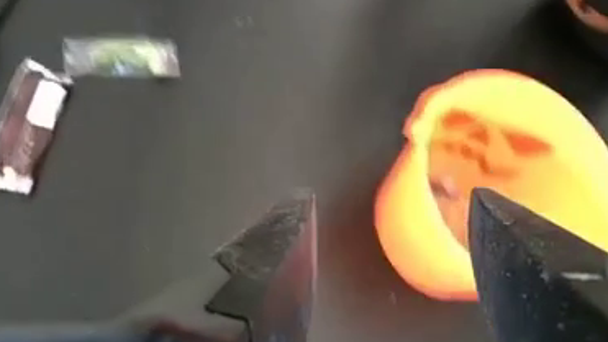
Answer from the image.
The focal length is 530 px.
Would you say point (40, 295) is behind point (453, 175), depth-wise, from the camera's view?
no
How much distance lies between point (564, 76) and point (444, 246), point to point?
305 mm
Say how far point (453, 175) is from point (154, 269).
236 mm
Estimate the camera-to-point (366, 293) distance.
388 mm
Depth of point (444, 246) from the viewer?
314 mm
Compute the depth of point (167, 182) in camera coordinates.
381 mm
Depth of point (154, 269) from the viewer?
360 mm
